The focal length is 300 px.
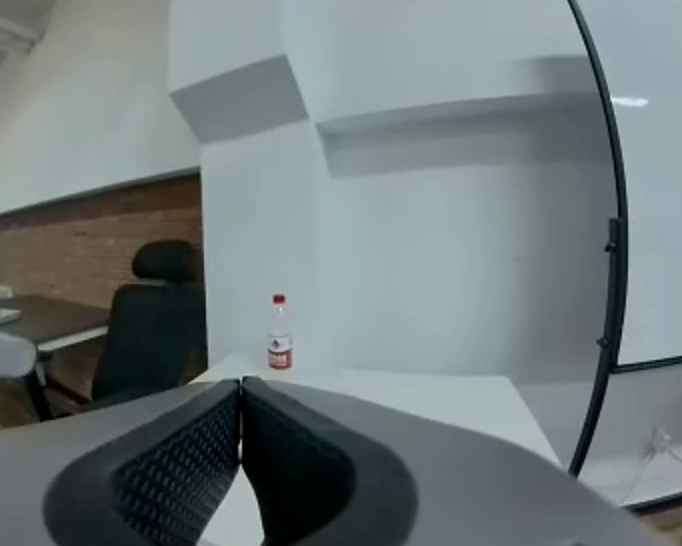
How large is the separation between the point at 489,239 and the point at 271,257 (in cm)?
65.2

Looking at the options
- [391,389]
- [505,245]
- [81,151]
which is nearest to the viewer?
[391,389]

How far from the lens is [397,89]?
0.767 metres

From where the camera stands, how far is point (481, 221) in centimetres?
92.5

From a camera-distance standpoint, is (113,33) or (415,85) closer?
(415,85)

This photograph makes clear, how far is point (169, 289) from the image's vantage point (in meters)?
1.080

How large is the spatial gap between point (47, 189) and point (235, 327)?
145.2 centimetres

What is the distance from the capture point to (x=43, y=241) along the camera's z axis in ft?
4.421

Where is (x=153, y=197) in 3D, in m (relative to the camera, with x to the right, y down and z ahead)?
(-0.829, -0.333, 1.140)

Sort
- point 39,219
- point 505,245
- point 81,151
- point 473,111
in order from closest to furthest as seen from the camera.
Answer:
point 473,111, point 505,245, point 81,151, point 39,219

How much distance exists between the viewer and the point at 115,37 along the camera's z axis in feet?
3.025

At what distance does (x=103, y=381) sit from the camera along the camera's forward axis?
3.042 ft

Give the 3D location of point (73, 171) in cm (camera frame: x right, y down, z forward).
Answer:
(-132.7, -49.7, 106.1)

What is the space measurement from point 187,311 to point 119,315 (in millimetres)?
347

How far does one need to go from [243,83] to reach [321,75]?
0.803ft

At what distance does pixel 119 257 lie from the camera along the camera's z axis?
1.227 metres

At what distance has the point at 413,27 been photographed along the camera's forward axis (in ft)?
2.412

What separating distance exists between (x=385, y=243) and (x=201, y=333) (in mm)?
702

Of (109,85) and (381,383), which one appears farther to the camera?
(109,85)

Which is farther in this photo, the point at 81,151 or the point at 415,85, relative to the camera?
the point at 81,151

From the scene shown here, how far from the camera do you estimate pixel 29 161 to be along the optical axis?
1.135 m

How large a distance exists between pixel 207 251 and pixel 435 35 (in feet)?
3.136

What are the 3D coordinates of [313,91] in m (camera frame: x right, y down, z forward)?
(-0.055, -0.529, 0.796)
